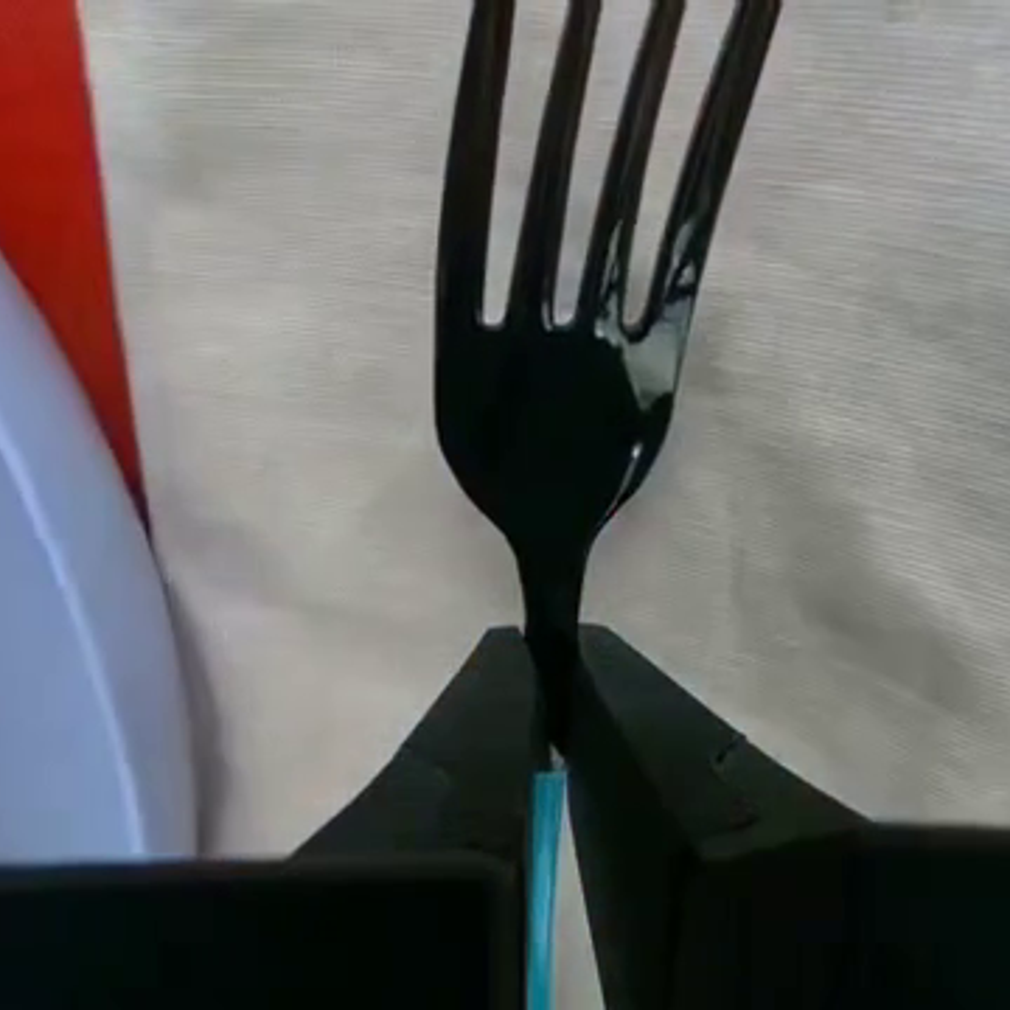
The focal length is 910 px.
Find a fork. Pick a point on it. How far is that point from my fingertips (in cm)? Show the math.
Where the fingertips would meet: pixel (539, 663), depth ≈ 10.9 cm
Fork: pixel (559, 377), depth ≈ 9.4 cm
Forward = object depth - fingertip depth = 9.4 - 10.9 = -1.5 cm
Right of the fingertips ≈ 0.1 cm
Down from the fingertips ≈ -3.2 cm
Distance = √(forward² + right² + down²) = √((-1.5)² + 0.1² + (-3.2)²) = 3.5 cm
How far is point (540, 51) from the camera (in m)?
0.096
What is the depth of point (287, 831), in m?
0.150
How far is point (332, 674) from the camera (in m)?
0.135
